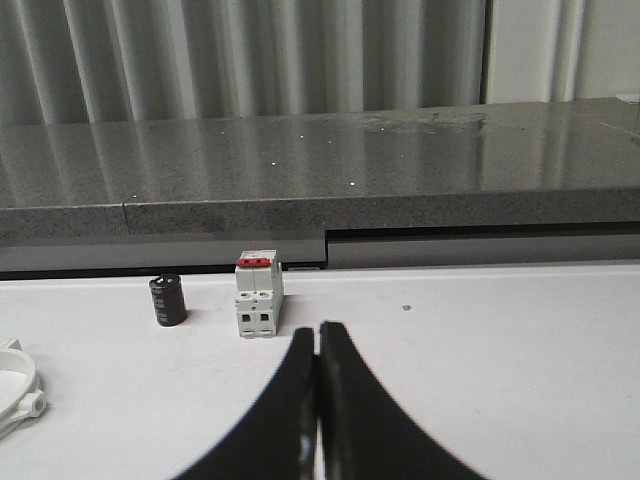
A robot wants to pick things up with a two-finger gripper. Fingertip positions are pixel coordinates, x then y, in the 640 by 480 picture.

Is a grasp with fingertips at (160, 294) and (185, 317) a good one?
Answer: Yes

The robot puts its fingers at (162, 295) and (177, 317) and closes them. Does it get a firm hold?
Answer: Yes

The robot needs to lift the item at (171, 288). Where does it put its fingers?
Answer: [[149, 303], [189, 309]]

